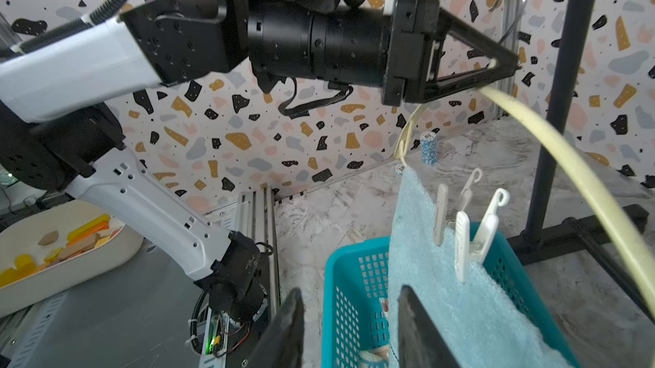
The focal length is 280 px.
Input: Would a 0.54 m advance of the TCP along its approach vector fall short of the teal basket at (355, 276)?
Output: No.
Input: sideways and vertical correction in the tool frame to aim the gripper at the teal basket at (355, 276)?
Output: 0.004 m to the right; 0.282 m down.
